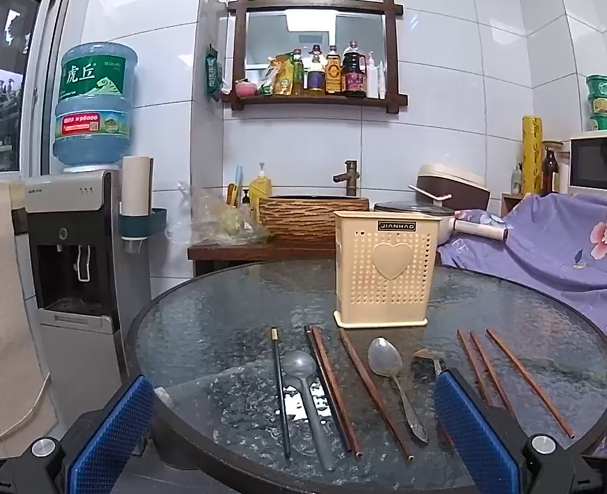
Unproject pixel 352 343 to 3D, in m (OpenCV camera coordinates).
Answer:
(0.063, 0.122, 0.434)

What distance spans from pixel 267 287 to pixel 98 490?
0.61 m

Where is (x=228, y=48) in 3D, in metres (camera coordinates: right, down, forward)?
(-0.328, -0.900, 1.374)

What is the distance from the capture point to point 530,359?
0.36 metres

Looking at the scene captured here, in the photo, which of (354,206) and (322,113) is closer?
(354,206)

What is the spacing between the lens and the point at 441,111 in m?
1.42

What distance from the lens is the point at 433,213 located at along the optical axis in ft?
3.44

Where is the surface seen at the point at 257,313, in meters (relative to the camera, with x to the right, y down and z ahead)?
(-0.071, 0.103, 0.535)

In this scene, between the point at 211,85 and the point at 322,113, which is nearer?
the point at 211,85

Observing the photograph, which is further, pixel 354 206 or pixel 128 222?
pixel 354 206

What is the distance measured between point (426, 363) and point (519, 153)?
1522 mm

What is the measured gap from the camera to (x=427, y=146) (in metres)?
1.45

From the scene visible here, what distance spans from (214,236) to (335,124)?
73.3cm

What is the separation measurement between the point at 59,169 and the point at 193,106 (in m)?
0.51

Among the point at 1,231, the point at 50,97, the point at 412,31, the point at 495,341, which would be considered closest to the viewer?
the point at 495,341

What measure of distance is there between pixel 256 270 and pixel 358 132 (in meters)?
0.92

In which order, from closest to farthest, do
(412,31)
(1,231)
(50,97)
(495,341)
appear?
(495,341)
(1,231)
(50,97)
(412,31)

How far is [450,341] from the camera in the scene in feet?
1.40

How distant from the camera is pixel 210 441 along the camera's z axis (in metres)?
0.24

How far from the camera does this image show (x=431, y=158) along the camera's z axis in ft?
4.78

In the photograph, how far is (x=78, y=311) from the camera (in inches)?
34.80

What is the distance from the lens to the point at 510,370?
34.2 cm

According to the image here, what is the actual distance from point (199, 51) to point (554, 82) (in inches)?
59.67
